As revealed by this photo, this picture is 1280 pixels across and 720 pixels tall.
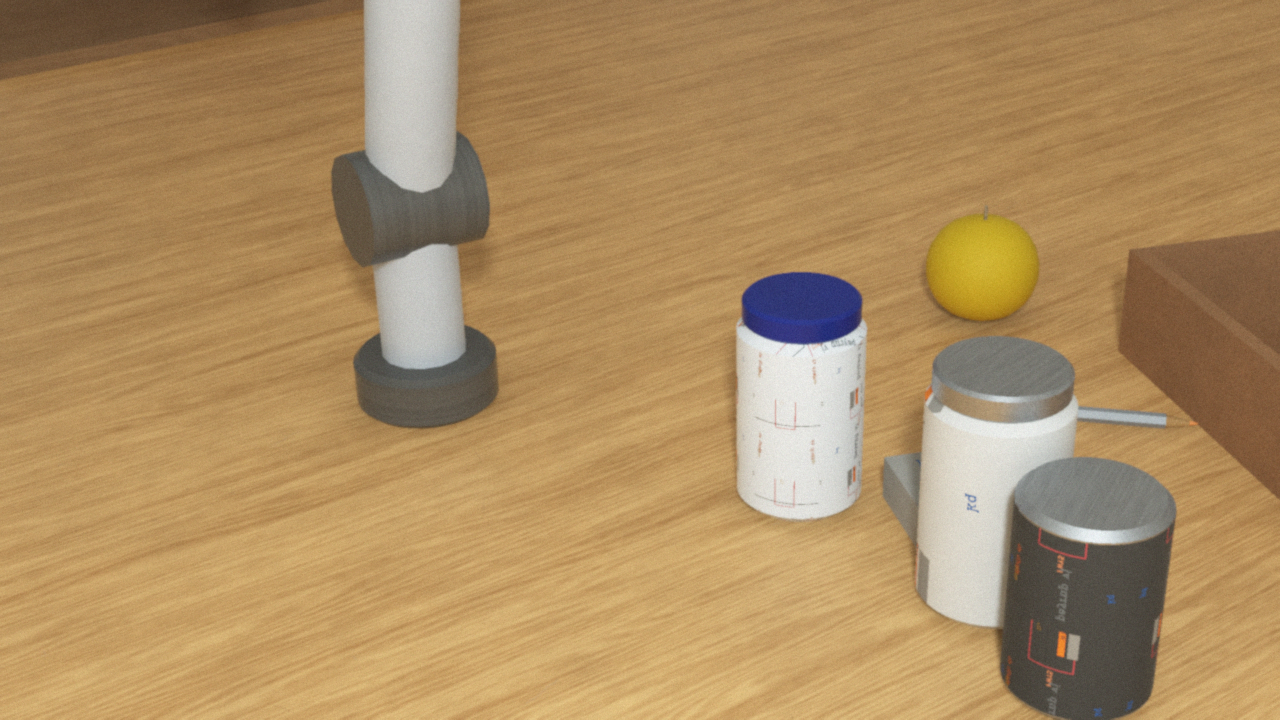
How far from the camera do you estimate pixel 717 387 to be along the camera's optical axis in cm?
115.2

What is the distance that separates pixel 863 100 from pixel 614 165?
282 mm

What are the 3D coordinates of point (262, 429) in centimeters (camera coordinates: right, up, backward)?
(-24.2, -4.5, -111.8)

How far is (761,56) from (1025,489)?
1039 millimetres

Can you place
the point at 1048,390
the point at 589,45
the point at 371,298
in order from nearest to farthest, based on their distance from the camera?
the point at 1048,390 → the point at 371,298 → the point at 589,45

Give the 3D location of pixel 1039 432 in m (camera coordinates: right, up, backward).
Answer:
(0.195, -0.035, -0.849)

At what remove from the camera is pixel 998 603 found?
2.926 feet

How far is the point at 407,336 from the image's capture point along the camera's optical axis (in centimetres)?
110.1

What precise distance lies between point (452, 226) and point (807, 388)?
25.6 cm

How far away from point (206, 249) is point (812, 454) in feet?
2.02

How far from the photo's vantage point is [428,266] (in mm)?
1081

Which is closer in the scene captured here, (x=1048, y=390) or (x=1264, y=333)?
(x=1048, y=390)

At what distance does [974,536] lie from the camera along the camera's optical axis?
0.88m

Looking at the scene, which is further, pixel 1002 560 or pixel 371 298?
pixel 371 298

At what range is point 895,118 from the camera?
1609mm

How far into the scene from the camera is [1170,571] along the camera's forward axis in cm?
94.9

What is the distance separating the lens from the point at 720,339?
1214mm
